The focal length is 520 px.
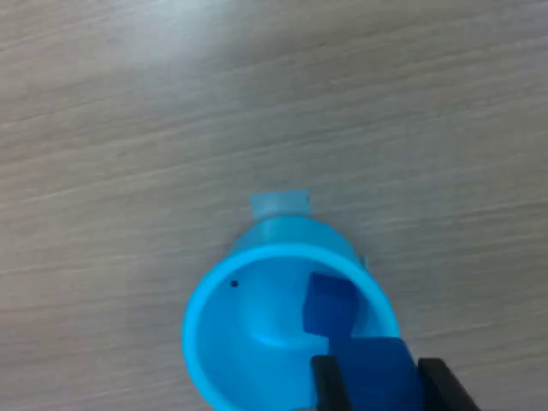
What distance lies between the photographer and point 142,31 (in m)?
0.276

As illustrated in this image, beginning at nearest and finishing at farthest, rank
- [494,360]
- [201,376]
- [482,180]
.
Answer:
1. [201,376]
2. [482,180]
3. [494,360]

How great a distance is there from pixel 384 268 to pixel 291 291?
2.21 inches

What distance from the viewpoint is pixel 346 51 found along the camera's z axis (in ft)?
0.899

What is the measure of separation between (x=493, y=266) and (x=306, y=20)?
0.173 m

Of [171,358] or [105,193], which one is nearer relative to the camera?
[105,193]

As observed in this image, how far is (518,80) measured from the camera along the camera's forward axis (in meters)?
0.274

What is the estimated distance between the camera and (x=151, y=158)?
0.966ft

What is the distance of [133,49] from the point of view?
279 mm

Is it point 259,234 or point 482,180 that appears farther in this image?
point 482,180

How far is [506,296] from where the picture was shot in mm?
307

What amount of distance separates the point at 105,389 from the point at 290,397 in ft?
0.444

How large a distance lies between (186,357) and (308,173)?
118 millimetres

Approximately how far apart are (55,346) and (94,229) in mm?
84

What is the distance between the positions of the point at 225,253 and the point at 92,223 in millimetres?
79

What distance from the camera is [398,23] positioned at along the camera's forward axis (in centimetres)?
26.9

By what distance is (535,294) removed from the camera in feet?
1.004

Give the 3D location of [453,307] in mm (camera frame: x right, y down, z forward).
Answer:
(106, 59, 311)

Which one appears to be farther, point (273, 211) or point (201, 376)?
point (273, 211)

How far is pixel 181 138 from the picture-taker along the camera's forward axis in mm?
290

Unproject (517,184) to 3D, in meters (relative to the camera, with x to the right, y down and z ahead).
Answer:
(0.134, -0.012, 0.289)

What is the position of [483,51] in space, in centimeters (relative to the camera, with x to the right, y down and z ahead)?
(10.8, -8.0, 27.1)

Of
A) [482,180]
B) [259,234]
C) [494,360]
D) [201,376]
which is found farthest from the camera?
[494,360]
